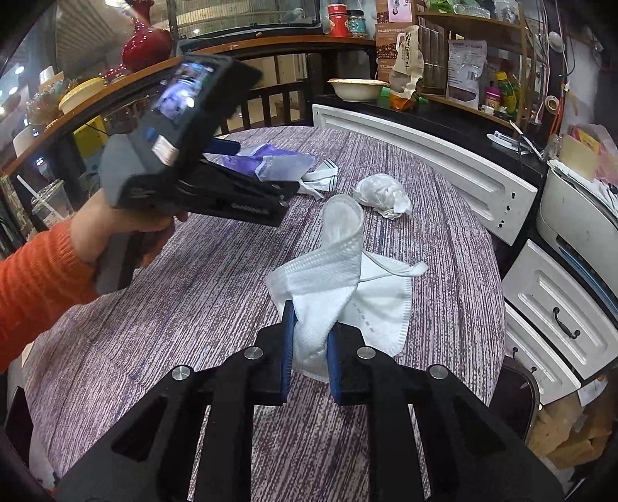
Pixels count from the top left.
Query: how far away is the round desk at pixel <193, 309> from the camera in this shot
(Unit: cm)
Result: 18.9 centimeters
Query: please estimate depth for the white textured cloth at pixel <328, 270>
(Unit: cm)
Result: 12.0 centimeters
Query: What's the depth to the white face mask at pixel <380, 305>? (Unit: cm)
Result: 13.4 centimeters
Query: Measure how far the point at <178, 229> and the white textured cloth at pixel <328, 270> are from each other. (Unit: cm)
Result: 24.4 centimeters
Query: Is the point at <238, 87> more remote from the camera than the point at <178, 229>? Yes or no?
Result: no
